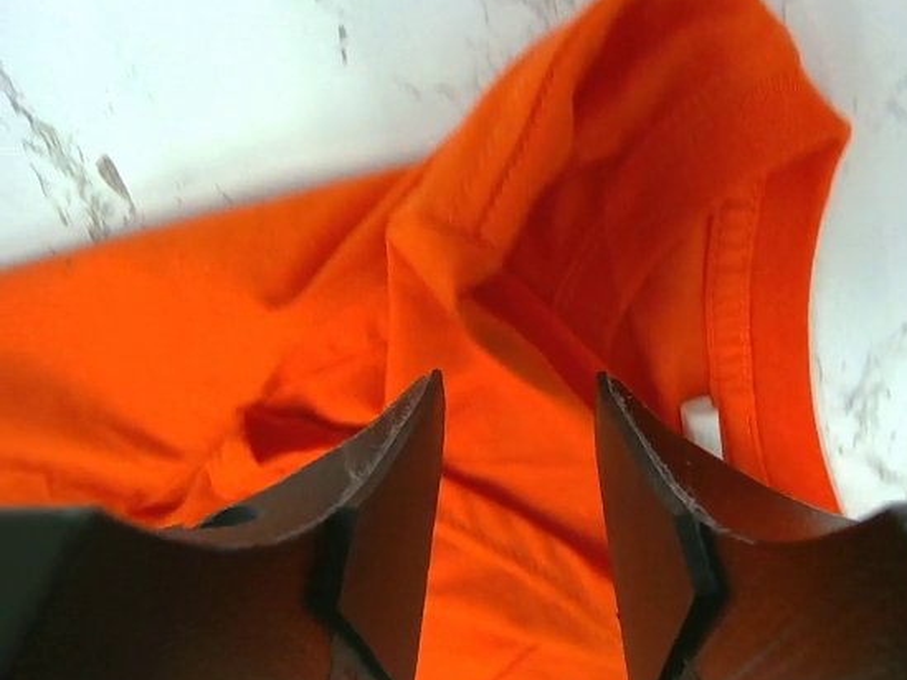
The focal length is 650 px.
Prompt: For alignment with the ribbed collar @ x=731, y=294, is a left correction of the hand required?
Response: No

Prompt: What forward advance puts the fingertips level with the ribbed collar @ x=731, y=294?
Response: It's 1.4 inches.

